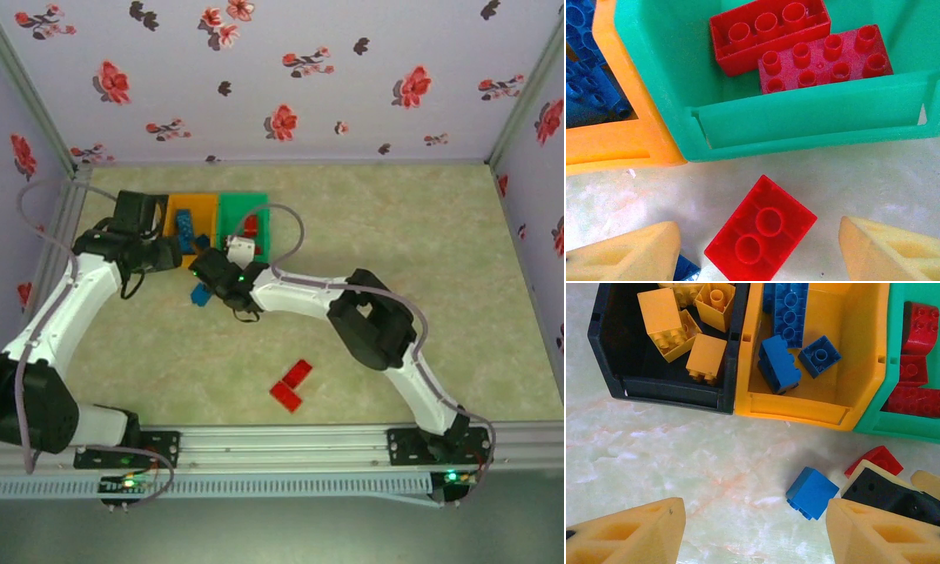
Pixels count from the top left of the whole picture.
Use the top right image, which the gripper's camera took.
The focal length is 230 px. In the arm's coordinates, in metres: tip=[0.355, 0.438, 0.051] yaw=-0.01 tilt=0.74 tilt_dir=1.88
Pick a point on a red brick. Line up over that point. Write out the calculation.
Red brick: pixel (760, 230)
Spot straight below the gripper: (767, 226)
Gap right in the picture ≈ -0.003 m
Gap up in the picture ≈ -0.001 m
Picture right, in the arm's axes = (cos(yaw), sin(yaw)) = (cos(-0.01), sin(-0.01)) = (1.000, -0.010)
Picture up, in the arm's axes = (-sin(yaw), cos(yaw)) = (0.010, 1.000)
Move = gap right · picture right + gap up · picture up = -0.003 · (1.000, -0.010) + (-0.001) · (0.010, 1.000) = (-0.003, -0.001) m
Goal = tip + move = (0.355, 0.438) + (-0.003, -0.001) = (0.352, 0.437) m
Length of the move = √((-0.003)² + (-0.001)²) = 0.003 m
Lined up before the move (within 0.02 m)? 0.003 < 0.02, so yes
